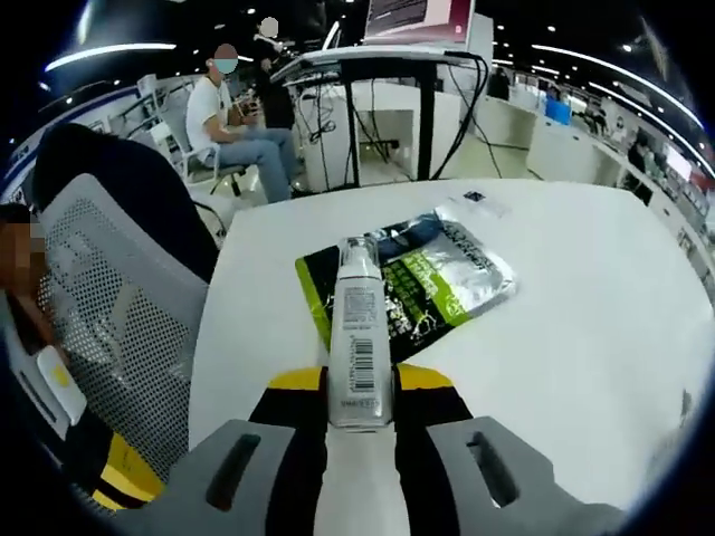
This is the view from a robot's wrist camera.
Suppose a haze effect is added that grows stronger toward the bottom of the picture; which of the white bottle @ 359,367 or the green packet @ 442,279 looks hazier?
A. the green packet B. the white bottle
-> B
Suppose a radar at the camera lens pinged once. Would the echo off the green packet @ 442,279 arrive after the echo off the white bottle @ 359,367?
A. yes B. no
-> A
